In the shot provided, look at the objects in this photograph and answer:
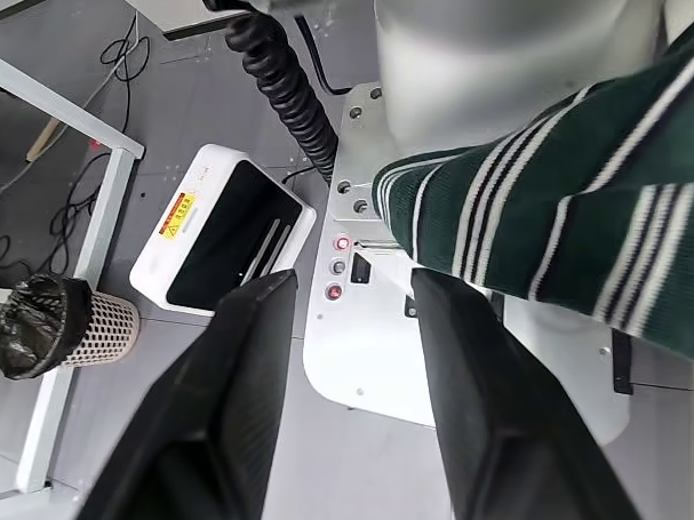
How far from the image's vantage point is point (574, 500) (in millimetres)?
45

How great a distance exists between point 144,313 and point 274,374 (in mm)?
1180

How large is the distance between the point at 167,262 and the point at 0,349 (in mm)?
731

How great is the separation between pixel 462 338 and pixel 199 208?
0.708 meters

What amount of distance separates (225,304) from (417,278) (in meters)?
0.055

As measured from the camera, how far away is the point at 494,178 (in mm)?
118

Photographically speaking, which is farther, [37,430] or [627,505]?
[37,430]

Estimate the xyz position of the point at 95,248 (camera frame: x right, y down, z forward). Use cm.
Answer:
(-84.7, -3.8, 116.5)

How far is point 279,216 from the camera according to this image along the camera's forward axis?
2.789 ft

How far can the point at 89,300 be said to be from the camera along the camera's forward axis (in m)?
0.943

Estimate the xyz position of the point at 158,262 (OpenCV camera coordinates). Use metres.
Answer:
(-0.373, 0.005, 0.684)

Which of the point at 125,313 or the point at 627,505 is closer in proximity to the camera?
the point at 627,505

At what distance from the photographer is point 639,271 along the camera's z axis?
89 mm

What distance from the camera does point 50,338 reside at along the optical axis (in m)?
0.932

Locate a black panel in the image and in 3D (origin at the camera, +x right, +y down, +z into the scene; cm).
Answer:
[221,239], at (-26.8, -4.3, 73.8)

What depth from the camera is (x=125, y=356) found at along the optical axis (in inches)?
41.25

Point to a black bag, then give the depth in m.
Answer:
(49, 325), 0.950 m

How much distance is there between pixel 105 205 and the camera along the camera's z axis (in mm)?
1192

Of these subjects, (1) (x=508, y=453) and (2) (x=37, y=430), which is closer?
(1) (x=508, y=453)
